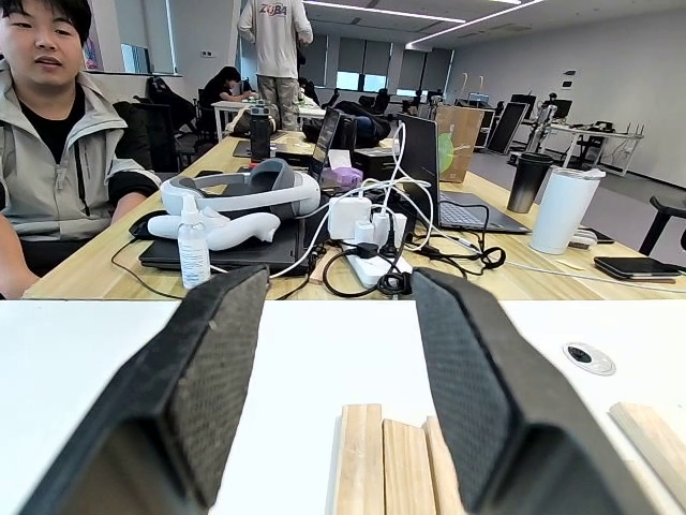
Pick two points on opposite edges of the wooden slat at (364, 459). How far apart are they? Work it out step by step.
Physical size ≈ 3.3 cm
Endpoints: (338, 459), (382, 459)
Apparent size = 382 − 338 = 44 px
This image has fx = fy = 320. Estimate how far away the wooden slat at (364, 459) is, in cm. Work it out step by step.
Depth = focal length × physical size / apparent size = 320 × 3.3 / 44 = 24.0 cm
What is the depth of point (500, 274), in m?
0.62
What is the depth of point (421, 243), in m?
0.70
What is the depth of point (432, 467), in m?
0.25
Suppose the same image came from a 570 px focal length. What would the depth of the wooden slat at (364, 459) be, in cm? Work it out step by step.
Depth = focal length × physical size / apparent size = 570 × 3.3 / 44 = 42.8 cm
